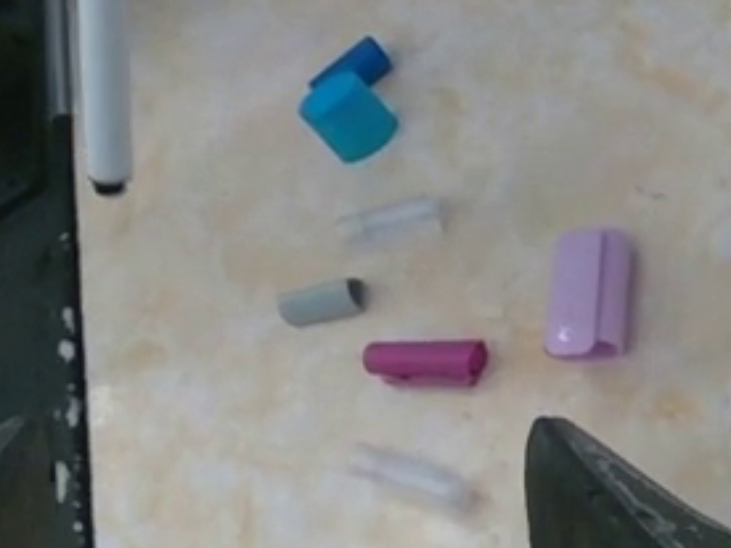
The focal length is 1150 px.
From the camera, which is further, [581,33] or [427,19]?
[427,19]

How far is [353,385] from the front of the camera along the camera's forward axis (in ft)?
1.272

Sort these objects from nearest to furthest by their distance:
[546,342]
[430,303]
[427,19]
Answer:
[546,342] < [430,303] < [427,19]

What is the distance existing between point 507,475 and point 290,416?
0.287ft

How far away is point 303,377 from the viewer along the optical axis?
40.1 cm

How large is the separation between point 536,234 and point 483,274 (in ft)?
0.071

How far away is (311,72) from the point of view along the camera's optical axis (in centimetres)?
48.0

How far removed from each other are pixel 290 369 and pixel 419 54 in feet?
0.445

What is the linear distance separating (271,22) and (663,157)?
0.213 metres

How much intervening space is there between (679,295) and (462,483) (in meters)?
0.084

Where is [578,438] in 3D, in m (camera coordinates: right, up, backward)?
(0.025, -0.020, -0.137)

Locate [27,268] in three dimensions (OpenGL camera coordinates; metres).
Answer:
(-0.153, 0.002, -0.514)

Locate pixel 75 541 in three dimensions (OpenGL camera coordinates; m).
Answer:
(-0.107, -0.099, -0.418)

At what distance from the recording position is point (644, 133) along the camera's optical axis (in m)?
0.375

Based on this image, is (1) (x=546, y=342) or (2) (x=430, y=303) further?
(2) (x=430, y=303)

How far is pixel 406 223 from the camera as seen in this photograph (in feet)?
1.326

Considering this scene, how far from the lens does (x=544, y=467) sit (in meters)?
0.141

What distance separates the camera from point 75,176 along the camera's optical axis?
537 millimetres

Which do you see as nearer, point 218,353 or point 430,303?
point 430,303

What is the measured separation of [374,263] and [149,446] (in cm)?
10.9

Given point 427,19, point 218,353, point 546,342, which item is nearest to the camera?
point 546,342

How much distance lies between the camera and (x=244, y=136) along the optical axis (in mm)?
482

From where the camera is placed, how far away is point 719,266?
1.105ft
